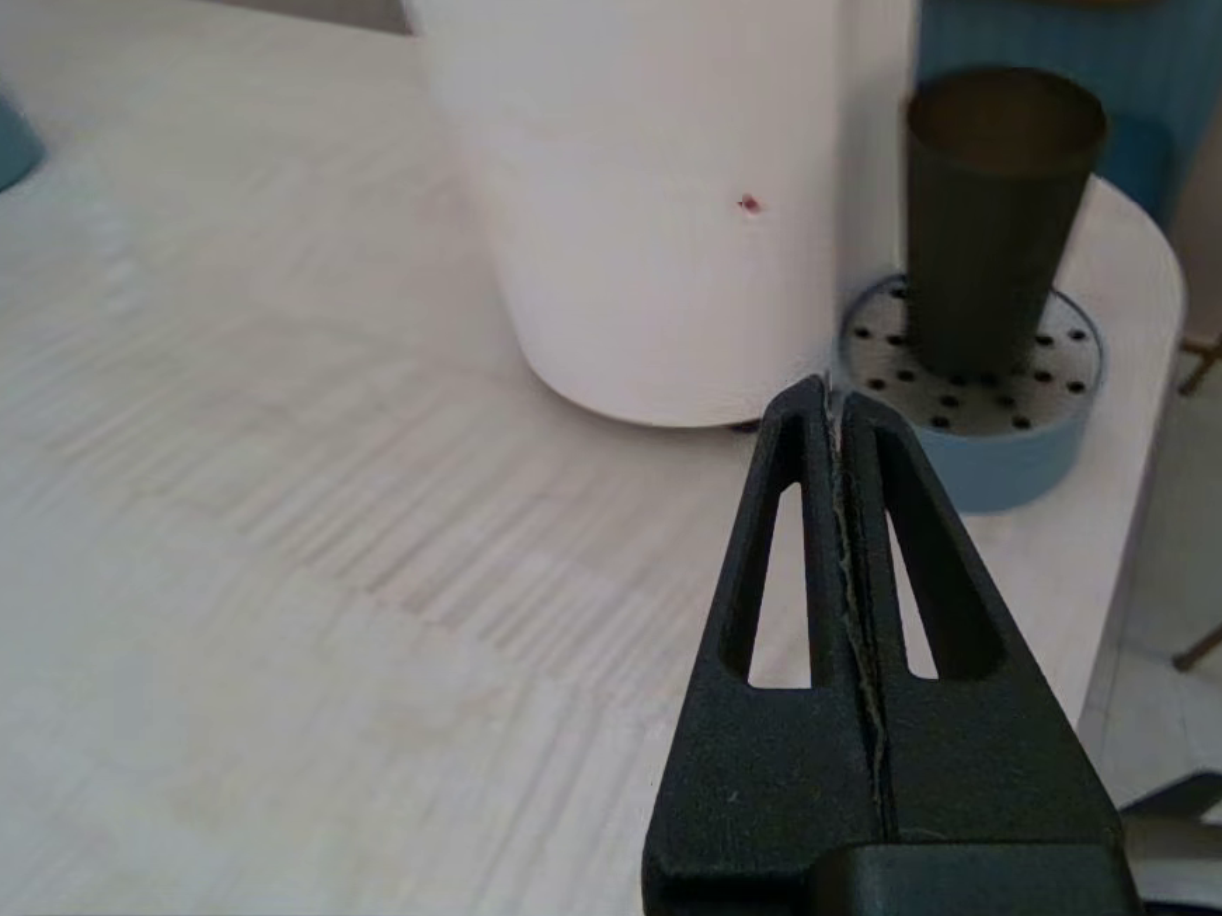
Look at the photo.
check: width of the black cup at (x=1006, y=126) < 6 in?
yes

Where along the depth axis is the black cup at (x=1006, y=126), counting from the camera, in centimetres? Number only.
37.2

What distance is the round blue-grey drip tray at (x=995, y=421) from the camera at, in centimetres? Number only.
39.0

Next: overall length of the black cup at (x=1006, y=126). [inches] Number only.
4.9

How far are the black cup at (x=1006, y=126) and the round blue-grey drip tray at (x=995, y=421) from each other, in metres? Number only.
0.121

